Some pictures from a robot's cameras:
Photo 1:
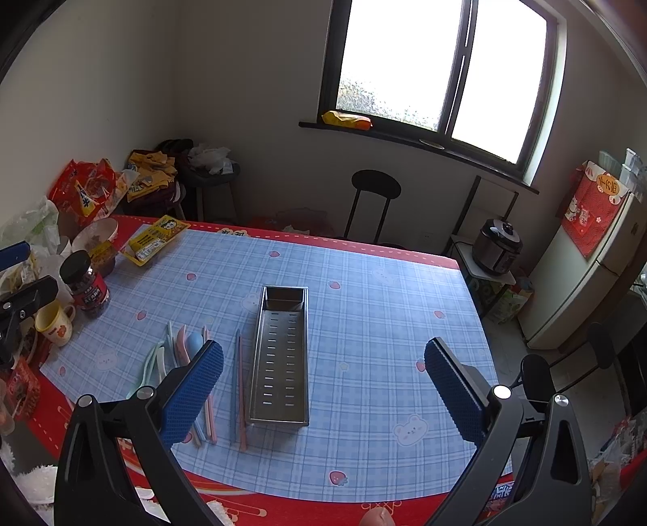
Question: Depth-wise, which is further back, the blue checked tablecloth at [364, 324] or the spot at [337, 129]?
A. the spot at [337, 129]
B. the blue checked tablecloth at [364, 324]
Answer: A

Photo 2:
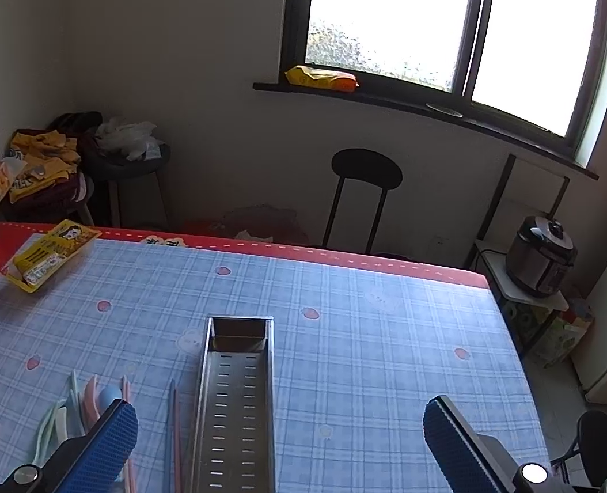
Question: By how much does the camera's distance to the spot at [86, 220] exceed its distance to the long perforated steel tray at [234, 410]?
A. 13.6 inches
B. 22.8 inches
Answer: B

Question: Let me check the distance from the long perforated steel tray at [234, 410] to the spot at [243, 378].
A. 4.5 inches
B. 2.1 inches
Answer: B

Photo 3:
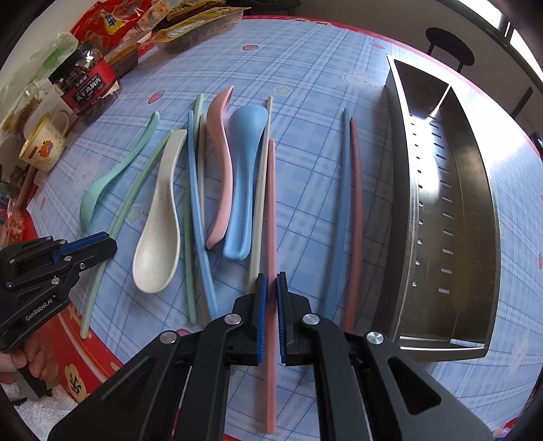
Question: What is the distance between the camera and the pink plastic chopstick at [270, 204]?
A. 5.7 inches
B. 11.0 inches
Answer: A

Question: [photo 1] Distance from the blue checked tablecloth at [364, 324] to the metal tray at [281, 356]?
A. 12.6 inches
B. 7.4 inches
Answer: B

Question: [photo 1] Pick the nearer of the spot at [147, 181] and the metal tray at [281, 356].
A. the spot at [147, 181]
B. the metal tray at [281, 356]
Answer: B

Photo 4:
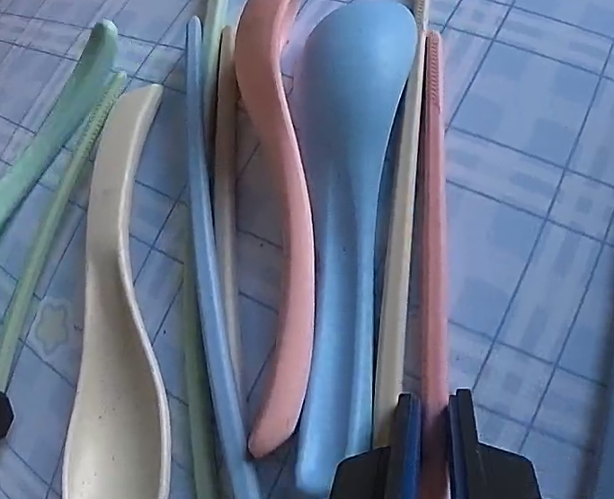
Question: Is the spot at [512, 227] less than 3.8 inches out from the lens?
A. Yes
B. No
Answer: B

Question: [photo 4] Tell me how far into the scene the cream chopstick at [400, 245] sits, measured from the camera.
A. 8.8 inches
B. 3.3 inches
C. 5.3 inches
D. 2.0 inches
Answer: C

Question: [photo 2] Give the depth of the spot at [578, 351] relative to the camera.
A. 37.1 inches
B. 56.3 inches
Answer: B

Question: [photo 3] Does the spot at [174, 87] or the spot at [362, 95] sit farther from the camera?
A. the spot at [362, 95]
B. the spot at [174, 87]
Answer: B

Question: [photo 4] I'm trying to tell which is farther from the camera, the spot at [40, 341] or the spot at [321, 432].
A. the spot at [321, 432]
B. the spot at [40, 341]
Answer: B

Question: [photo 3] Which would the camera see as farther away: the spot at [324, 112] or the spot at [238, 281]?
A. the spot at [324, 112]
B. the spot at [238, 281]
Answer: A

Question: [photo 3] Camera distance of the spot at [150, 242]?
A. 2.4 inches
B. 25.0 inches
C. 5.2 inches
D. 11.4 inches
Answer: C

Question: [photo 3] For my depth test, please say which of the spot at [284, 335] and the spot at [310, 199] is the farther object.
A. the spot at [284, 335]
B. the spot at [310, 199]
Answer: B

